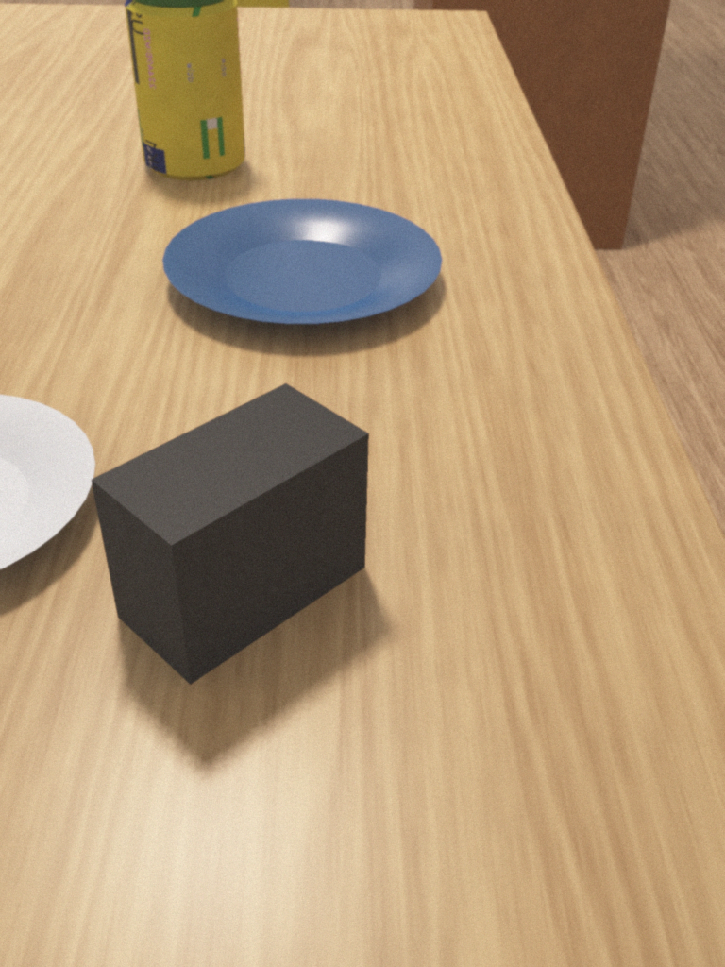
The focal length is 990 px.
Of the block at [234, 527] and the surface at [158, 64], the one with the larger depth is the surface at [158, 64].
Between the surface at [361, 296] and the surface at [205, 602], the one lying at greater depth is the surface at [361, 296].
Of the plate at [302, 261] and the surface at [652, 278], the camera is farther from the surface at [652, 278].
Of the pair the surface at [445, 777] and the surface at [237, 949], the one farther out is the surface at [445, 777].
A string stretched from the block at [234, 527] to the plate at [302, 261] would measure 36 centimetres.
